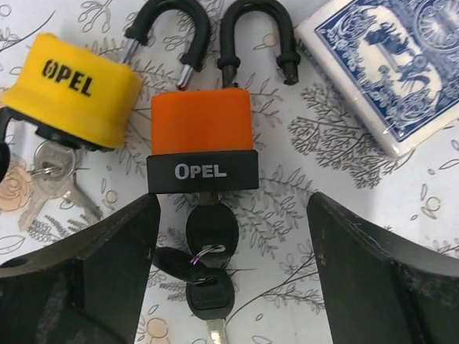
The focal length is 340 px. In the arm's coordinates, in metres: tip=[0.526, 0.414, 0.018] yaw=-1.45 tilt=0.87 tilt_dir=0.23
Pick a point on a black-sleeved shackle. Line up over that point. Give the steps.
Black-sleeved shackle: pixel (255, 2)
Where the gripper would land: (235, 198)
Offset right in the image ≈ 0.010 m
Offset up in the image ≈ 0.085 m
Image right, in the arm's axes = (cos(yaw), sin(yaw)) = (cos(-1.45), sin(-1.45)) = (0.121, -0.993)
Image up, in the arm's axes = (-sin(yaw), cos(yaw)) = (0.993, 0.121)
Move = offset right · image right + offset up · image up = 0.010 · (0.121, -0.993) + 0.085 · (0.993, 0.121) = (0.086, 0.000) m
New position = tip + move = (0.526, 0.414) + (0.086, 0.000) = (0.612, 0.414) m
Length of the move = √(0.086² + 0.000²) = 0.086 m
Lined up before the move (within 0.02 m)? 0.086 ≥ 0.02, so no
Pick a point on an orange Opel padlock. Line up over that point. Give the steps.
Orange Opel padlock: pixel (203, 160)
Where the gripper would land: (235, 198)
Offset right in the image ≈ -0.010 m
Offset up in the image ≈ 0.017 m
Image right, in the arm's axes = (cos(yaw), sin(yaw)) = (cos(-1.45), sin(-1.45)) = (0.121, -0.993)
Image up, in the arm's axes = (-sin(yaw), cos(yaw)) = (0.993, 0.121)
Move = offset right · image right + offset up · image up = -0.010 · (0.121, -0.993) + 0.017 · (0.993, 0.121) = (0.016, 0.012) m
New position = tip + move = (0.526, 0.414) + (0.016, 0.012) = (0.542, 0.426) m
Length of the move = √(0.016² + 0.012²) = 0.02000 m
Lined up before the move (within 0.02 m)? 0.02000 ≥ 0.02, so no
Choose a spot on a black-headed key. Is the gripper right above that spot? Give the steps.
Black-headed key: pixel (210, 296)
Where the gripper would land: (235, 198)
Offset right in the image ≈ -0.011 m
Offset up in the image ≈ -0.044 m
Image right, in the arm's axes = (cos(yaw), sin(yaw)) = (cos(-1.45), sin(-1.45)) = (0.121, -0.993)
Image up, in the arm's axes = (-sin(yaw), cos(yaw)) = (0.993, 0.121)
Move = offset right · image right + offset up · image up = -0.011 · (0.121, -0.993) + (-0.044) · (0.993, 0.121) = (-0.045, 0.006) m
New position = tip + move = (0.526, 0.414) + (-0.045, 0.006) = (0.481, 0.420) m
Length of the move = √((-0.045)² + 0.006²) = 0.045 m
Lined up (within 0.02 m)? 0.045 ≥ 0.02, so no
